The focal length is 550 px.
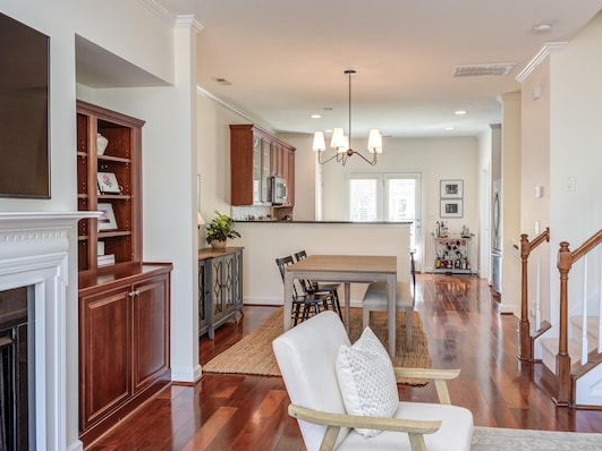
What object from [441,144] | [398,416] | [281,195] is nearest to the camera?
[398,416]

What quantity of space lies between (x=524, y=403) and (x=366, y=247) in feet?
11.8

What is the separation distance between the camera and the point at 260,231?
23.6 ft

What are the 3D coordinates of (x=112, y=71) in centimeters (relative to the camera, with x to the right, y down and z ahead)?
(-126, -103, 369)

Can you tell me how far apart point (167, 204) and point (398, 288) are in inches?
98.3

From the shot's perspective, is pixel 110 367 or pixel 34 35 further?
pixel 110 367

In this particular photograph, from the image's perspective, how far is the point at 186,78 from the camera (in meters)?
4.05

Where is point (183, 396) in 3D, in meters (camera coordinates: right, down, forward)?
(-0.81, 1.17, 3.78)

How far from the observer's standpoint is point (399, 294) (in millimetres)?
5172

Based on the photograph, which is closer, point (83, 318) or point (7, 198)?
point (7, 198)

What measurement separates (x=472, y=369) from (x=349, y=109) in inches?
149

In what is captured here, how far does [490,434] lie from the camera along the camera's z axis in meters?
3.07

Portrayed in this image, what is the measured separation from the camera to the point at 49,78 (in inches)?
103

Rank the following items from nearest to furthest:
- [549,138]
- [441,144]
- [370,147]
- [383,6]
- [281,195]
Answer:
1. [383,6]
2. [549,138]
3. [370,147]
4. [281,195]
5. [441,144]

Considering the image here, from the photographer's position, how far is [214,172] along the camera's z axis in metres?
6.69

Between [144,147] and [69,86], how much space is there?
4.19ft

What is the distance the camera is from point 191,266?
403 cm

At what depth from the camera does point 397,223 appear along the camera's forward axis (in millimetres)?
6934

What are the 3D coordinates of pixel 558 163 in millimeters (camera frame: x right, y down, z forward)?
(2146, -515, 4566)

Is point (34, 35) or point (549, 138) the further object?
point (549, 138)

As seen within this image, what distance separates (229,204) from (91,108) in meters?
3.80

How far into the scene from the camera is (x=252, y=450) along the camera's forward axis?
2.92 m

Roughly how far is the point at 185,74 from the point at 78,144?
993 millimetres
